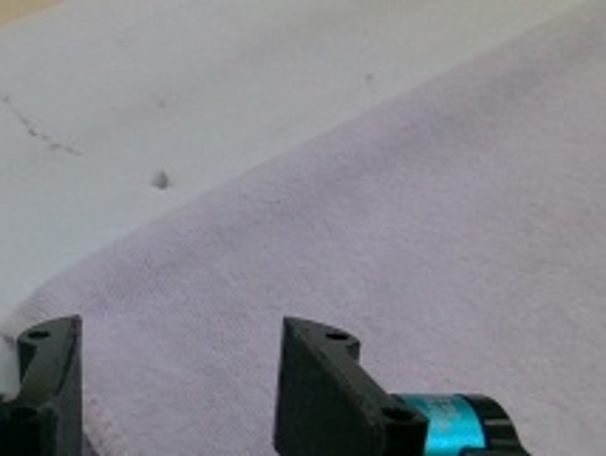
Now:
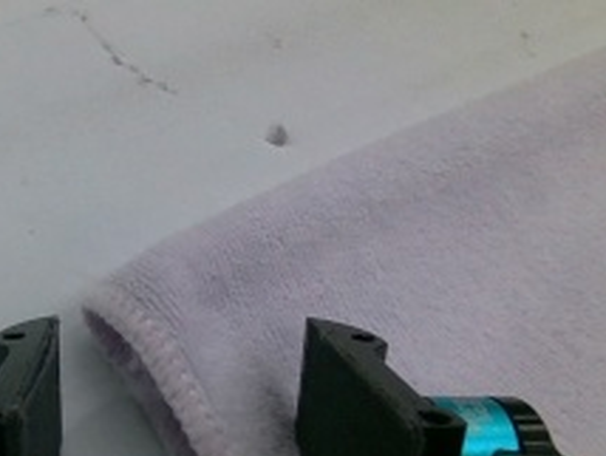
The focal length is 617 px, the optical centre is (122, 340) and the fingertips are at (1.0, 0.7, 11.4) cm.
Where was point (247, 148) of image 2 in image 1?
[136, 193]
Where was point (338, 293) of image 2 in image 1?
[199, 300]
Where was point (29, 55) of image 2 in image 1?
out of view
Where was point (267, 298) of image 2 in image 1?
[139, 309]
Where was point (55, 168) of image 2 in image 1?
out of view
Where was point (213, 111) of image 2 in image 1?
[109, 166]
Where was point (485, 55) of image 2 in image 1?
[335, 96]
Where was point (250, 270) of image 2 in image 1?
[122, 287]
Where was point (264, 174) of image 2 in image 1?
[149, 212]
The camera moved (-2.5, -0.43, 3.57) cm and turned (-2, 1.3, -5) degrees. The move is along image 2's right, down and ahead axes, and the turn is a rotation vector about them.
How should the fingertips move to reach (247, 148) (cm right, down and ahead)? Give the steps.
Match in image 1: (136, 193)
Lens distortion: small
Corrected for the turn = (136, 193) rotated by (2, -1.3, 5) degrees = (136, 171)
Disparity in x = 136 − 247 = -111 px
Pixels from centre = 136 − 122 = 14 px
Depth = (focal length × move right − pixels from centre × move ahead) ÷ disparity = (617 × (-2.5) − 14 × 3.57) ÷ (-111) = (-1542.5 − 49.98) ÷ (-111) = -1592.48 ÷ (-111) = 14.3 cm
Right of the camera = (x − centre x) × depth ÷ focal length = (247 − 122) × 14.3 ÷ 617 = 2.9 cm
Down from the camera = (y − centre y) × depth ÷ focal length = (148 − 340) × 14.3 ÷ 617 = -4.4 cm
Offset = (right, down, depth) − fingertips = (2.9, -4.4, 14.3) − (1.0, 0.7, 11.4) = (1.9, -5.1, 2.9) cm
Would closing now pinch that exact spot? no
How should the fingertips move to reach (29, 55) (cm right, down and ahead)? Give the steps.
Match in image 1: out of view, so can't triangulate
Depth ≈ 15.3 cm
Right of the camera = (x − centre x) × depth ÷ focal length = (29 − 122) × 15.3 ÷ 617 = -2.3 cm
Down from the camera = (y − centre y) × depth ÷ focal length = (55 − 340) × 15.3 ÷ 617 = -7.1 cm
Offset = (right, down, depth) − fingertips = (-2.3, -7.1, 15.3) − (1.0, 0.7, 11.4) = (-3.3, -7.8, 3.9) cm
Would closing now pinch that exact spot? no
